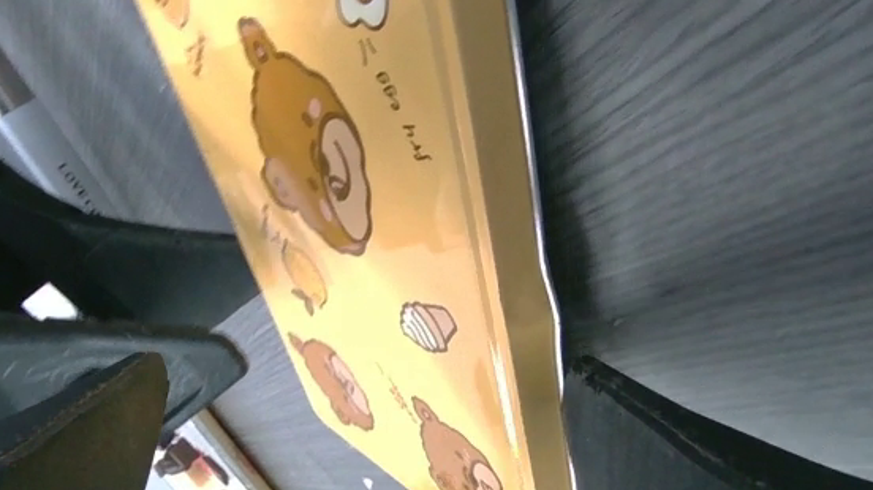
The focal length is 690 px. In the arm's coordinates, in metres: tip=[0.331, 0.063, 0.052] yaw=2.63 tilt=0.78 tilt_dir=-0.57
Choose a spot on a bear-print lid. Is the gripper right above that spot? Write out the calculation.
Bear-print lid: at (326, 2)
Spot straight below the gripper: (411, 317)
Gap right in the image: about -0.025 m
Gap up in the image: about 0.065 m
Image right, in the arm's axes = (cos(yaw), sin(yaw)) = (cos(2.63), sin(2.63)) = (-0.872, 0.490)
Image up, in the arm's axes = (-sin(yaw), cos(yaw)) = (-0.490, -0.872)
Move = gap right * image right + gap up * image up = -0.025 * (-0.872, 0.490) + 0.065 * (-0.490, -0.872) = (-0.010, -0.069) m
Target = tip + move = (0.331, 0.063) + (-0.010, -0.069) = (0.321, -0.006) m
Distance to move = sqrt((-0.010)^2 + (-0.069)^2) = 0.070 m
Lined up (within 0.02 m)? 0.070 >= 0.02, so no
